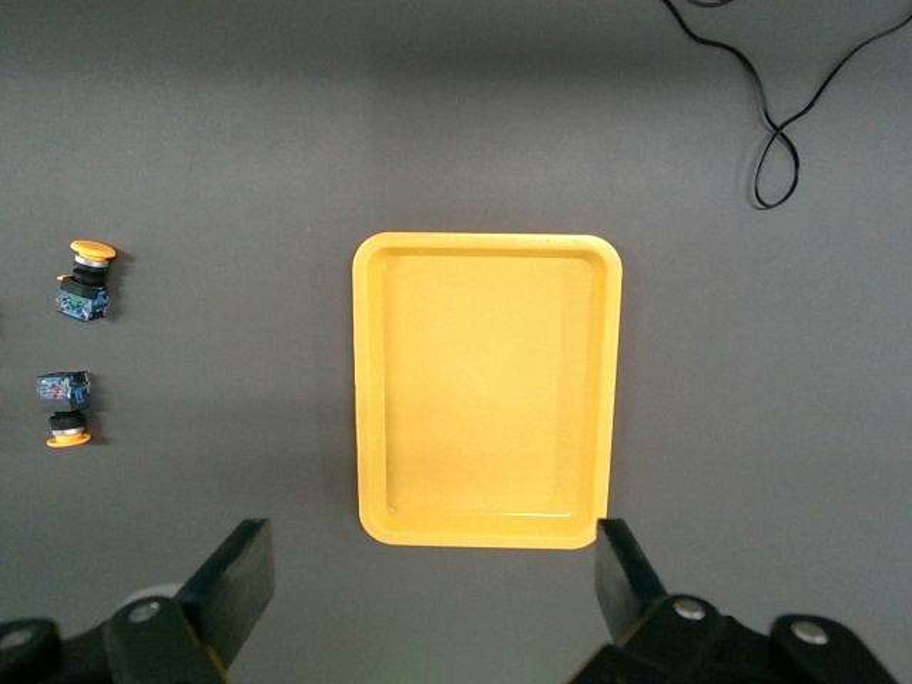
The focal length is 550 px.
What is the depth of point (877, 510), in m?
0.598
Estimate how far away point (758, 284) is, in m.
0.560
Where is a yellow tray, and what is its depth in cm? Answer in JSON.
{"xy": [485, 386], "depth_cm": 58.9}
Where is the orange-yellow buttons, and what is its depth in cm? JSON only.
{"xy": [63, 405], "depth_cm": 61.2}
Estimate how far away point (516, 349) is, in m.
0.581
